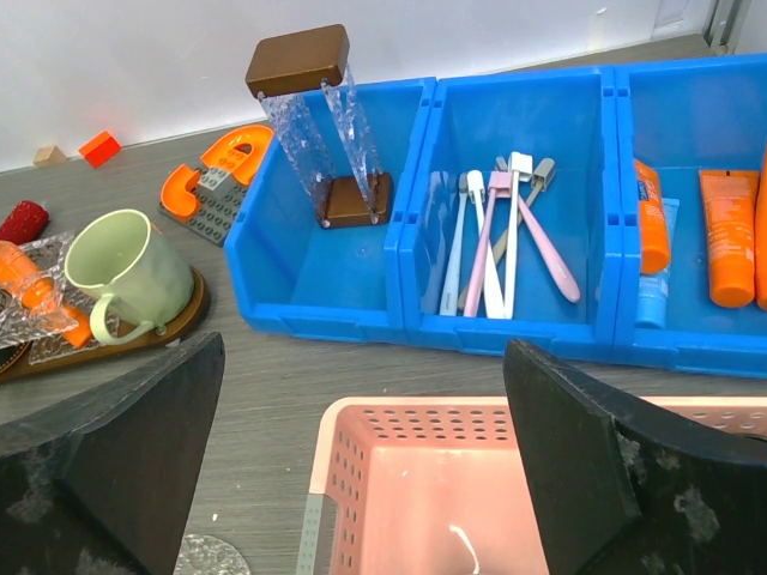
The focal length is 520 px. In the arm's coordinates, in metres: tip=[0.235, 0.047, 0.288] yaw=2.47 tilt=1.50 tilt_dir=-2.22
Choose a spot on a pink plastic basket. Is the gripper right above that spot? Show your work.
Pink plastic basket: at (417, 497)
Going straight down, the gripper lands at: (467, 531)
Offset right in the image ≈ -0.034 m
Offset up in the image ≈ 0.025 m
Image right, in the arm's axes = (cos(yaw), sin(yaw)) = (cos(2.47), sin(2.47)) = (-0.783, 0.622)
Image up, in the arm's axes = (-sin(yaw), cos(yaw)) = (-0.622, -0.783)
Move = offset right × image right + offset up × image up = -0.034 × (-0.783, 0.622) + 0.025 × (-0.622, -0.783) = (0.011, -0.041) m
New position = tip + move = (0.235, 0.047) + (0.011, -0.041) = (0.246, 0.006) m
Length of the move = √(0.011² + (-0.041)²) = 0.042 m
Lined up (within 0.02 m)? 0.042 ≥ 0.02, so no
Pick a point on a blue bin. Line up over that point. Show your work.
Blue bin: at (704, 108)
Going straight down, the gripper lands at: (467, 531)
Offset right in the image ≈ 0.242 m
Offset up in the image ≈ 0.308 m
Image right, in the arm's axes = (cos(yaw), sin(yaw)) = (cos(2.47), sin(2.47)) = (-0.783, 0.622)
Image up, in the arm's axes = (-sin(yaw), cos(yaw)) = (-0.622, -0.783)
Move = offset right × image right + offset up × image up = 0.242 × (-0.783, 0.622) + 0.308 × (-0.622, -0.783) = (-0.381, -0.091) m
New position = tip + move = (0.235, 0.047) + (-0.381, -0.091) = (-0.146, -0.044) m
Length of the move = √((-0.381)² + (-0.091)²) = 0.392 m
Lined up already (within 0.02 m)? 0.392 ≥ 0.02, so no
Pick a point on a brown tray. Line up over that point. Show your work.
Brown tray: at (192, 316)
Going straight down, the gripper lands at: (467, 531)
Offset right in the image ≈ -0.245 m
Offset up in the image ≈ 0.201 m
Image right, in the arm's axes = (cos(yaw), sin(yaw)) = (cos(2.47), sin(2.47)) = (-0.783, 0.622)
Image up, in the arm's axes = (-sin(yaw), cos(yaw)) = (-0.622, -0.783)
Move = offset right × image right + offset up × image up = -0.245 × (-0.783, 0.622) + 0.201 × (-0.622, -0.783) = (0.067, -0.310) m
New position = tip + move = (0.235, 0.047) + (0.067, -0.310) = (0.302, -0.263) m
Length of the move = √(0.067² + (-0.310)²) = 0.317 m
Lined up already (within 0.02 m)? 0.317 ≥ 0.02, so no
